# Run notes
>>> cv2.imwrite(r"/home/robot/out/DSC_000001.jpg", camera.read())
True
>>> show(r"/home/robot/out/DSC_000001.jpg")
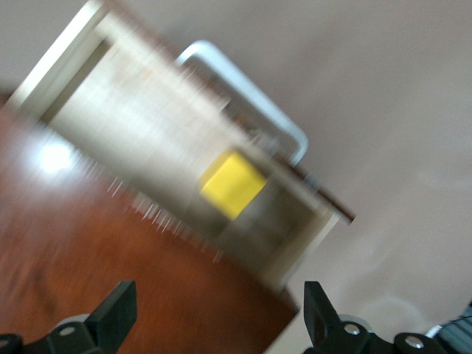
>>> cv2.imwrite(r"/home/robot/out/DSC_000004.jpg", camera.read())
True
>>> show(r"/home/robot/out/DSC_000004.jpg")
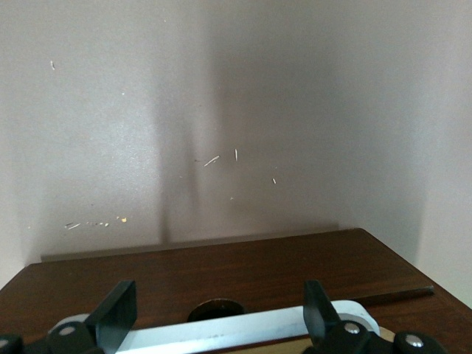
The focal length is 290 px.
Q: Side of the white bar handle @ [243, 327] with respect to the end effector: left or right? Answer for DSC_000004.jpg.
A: Should be right.
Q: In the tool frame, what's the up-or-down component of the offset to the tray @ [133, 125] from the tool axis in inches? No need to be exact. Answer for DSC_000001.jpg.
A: Roughly 4 in up.
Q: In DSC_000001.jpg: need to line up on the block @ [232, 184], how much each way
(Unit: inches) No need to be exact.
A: I'd say 0 in right and 2 in up.
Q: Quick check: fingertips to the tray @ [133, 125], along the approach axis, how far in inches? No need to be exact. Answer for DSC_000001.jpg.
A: About 6 in along the axis.
